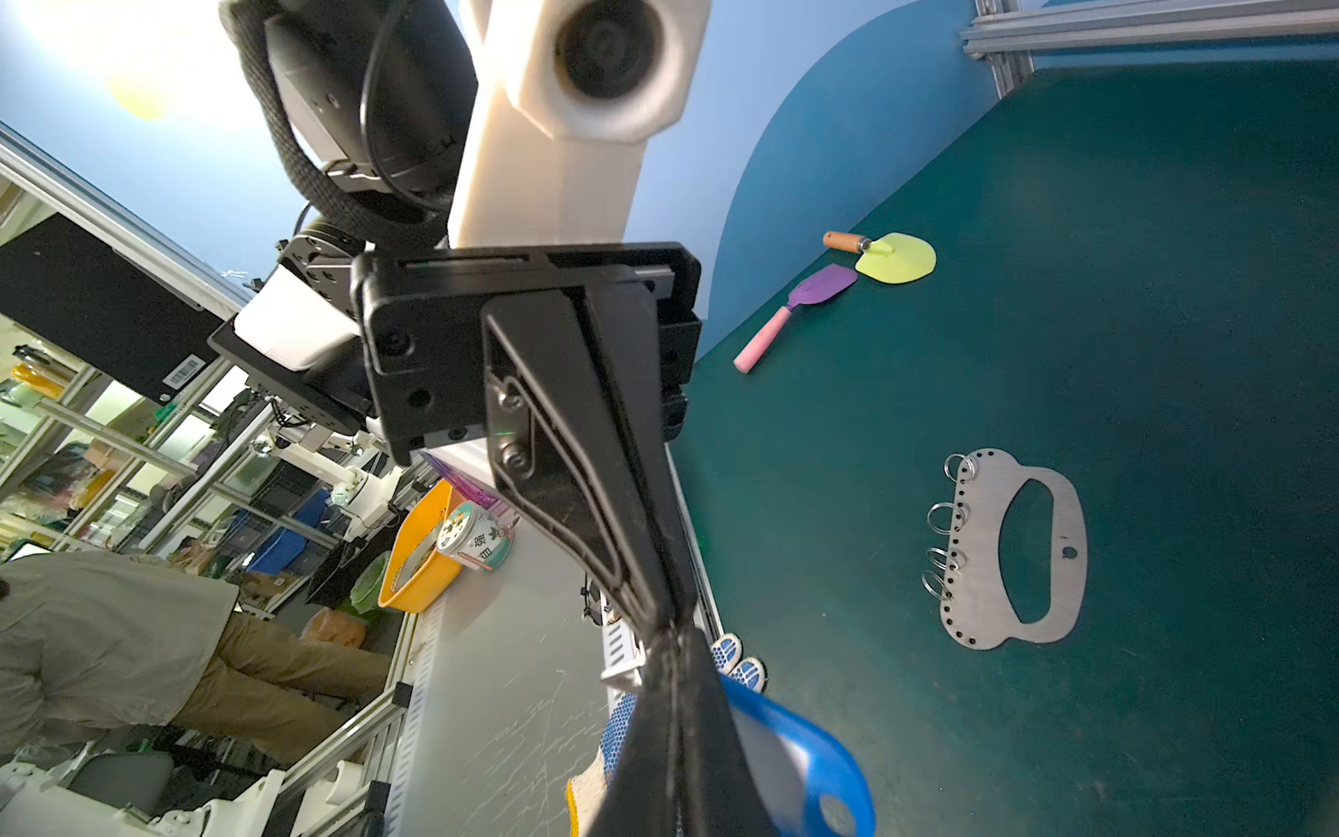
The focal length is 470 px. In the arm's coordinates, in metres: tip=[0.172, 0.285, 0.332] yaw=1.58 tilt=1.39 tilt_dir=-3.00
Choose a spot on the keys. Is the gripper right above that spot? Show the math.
Keys: at (959, 519)
Spot straight below the gripper: below the picture
Offset right in the picture ≈ 0.063 m
Offset up in the picture ≈ 0.185 m
Picture right, in the arm's axes = (cos(yaw), sin(yaw)) = (cos(1.58), sin(1.58)) = (-0.009, 1.000)
Picture up, in the arm's axes = (-sin(yaw), cos(yaw)) = (-1.000, -0.009)
Move = offset right · picture right + offset up · picture up = 0.063 · (-0.009, 1.000) + 0.185 · (-1.000, -0.009) = (-0.186, 0.061) m
New position = tip + move = (0.172, 0.285) + (-0.186, 0.061) = (-0.014, 0.346) m
Length of the move = √((-0.186)² + 0.061²) = 0.196 m
Lined up (within 0.02 m)? 0.196 ≥ 0.02, so no
